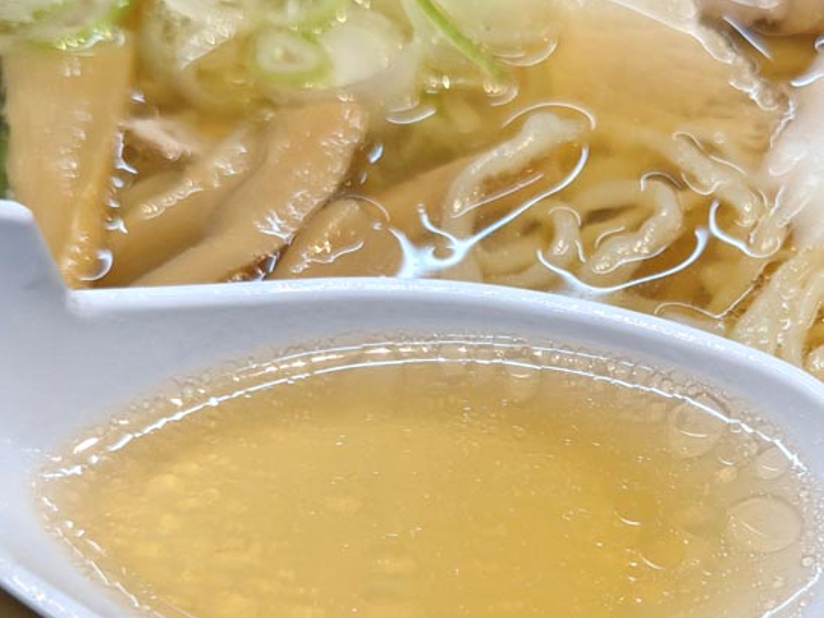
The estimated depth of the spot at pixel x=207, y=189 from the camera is 13.7 centimetres.
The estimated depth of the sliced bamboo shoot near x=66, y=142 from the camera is 13.5 centimetres.
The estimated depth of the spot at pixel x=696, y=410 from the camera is 12.3 centimetres.
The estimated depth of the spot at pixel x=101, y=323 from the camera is 11.3 centimetres.
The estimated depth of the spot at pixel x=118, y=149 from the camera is 13.9 centimetres.
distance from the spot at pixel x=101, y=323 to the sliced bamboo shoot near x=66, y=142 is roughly 3.2 centimetres
